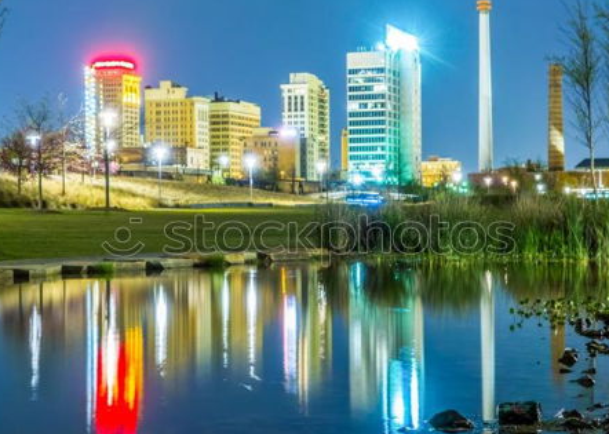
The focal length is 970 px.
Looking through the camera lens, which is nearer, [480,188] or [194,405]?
[194,405]

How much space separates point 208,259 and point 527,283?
7099 mm

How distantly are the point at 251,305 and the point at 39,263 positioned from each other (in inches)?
247

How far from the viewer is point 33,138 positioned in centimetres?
5707

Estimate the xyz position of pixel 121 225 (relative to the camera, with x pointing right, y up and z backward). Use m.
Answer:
(-6.59, -0.30, -34.87)

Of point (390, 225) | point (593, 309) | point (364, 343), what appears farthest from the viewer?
point (390, 225)

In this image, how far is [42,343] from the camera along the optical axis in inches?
417

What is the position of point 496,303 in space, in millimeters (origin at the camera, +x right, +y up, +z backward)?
(2880, -1301, -14422)

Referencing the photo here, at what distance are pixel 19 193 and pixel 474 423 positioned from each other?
5166cm

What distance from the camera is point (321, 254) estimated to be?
79.4 feet

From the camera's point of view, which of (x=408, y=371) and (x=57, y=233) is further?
(x=57, y=233)

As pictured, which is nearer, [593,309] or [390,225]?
[593,309]

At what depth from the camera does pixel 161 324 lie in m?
12.0

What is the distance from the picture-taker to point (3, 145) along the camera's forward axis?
65659 millimetres

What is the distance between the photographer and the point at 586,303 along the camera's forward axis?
13.9 metres

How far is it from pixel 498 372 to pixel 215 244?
1726cm

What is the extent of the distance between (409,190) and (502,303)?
18.0 metres

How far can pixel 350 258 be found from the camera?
79.4 ft

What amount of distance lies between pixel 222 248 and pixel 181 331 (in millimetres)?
13202

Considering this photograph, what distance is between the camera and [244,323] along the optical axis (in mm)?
12272

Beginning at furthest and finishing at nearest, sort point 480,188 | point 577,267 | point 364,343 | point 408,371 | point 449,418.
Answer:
point 480,188 > point 577,267 > point 364,343 > point 408,371 > point 449,418

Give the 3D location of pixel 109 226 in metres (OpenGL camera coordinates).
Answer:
(-6.83, -0.34, -33.84)

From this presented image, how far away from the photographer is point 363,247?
997 inches
